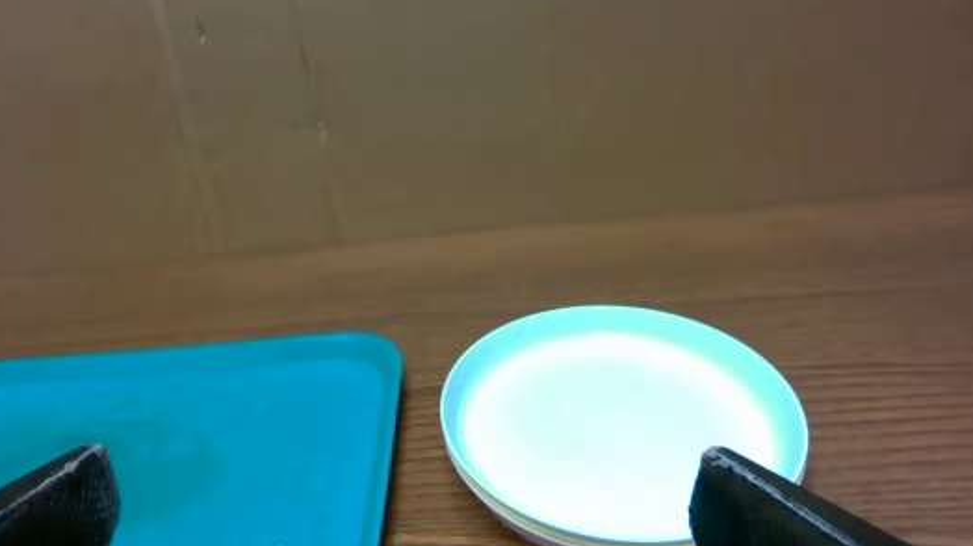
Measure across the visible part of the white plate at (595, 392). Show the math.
Real span: about 17.5 cm
Opposite edges: (446, 437), (806, 437)
Apparent span = 806 - 446 = 360 px
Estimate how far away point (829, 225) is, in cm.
51.3
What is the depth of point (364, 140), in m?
0.601
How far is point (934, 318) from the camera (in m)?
0.385
